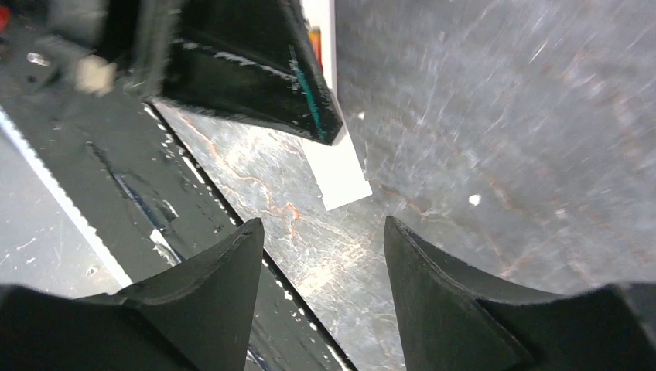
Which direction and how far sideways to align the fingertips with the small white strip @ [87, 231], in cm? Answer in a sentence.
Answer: I need to move sideways to line up with the small white strip @ [87, 231], and the move is 21.1 centimetres to the left.
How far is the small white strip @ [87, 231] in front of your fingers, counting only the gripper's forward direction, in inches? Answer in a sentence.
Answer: The forward offset of the small white strip @ [87, 231] from the gripper's fingertips along the gripper's pointing direction is 3.0 inches.
